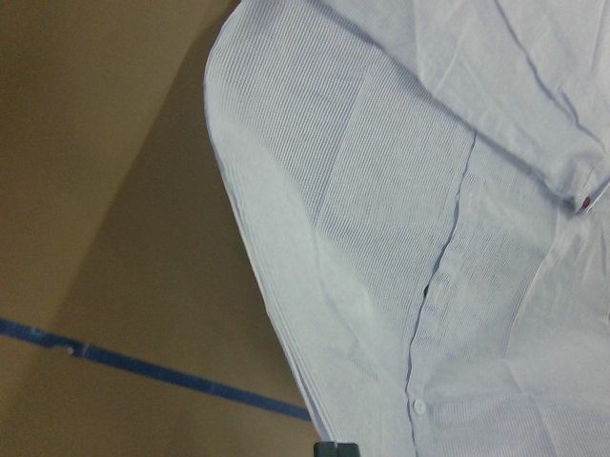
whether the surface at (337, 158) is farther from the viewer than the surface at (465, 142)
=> Nope
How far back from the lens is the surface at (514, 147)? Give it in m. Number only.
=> 0.450
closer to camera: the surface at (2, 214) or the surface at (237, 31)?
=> surface at (2, 214)
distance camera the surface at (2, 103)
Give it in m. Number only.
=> 0.279
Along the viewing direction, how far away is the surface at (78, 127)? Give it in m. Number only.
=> 0.298
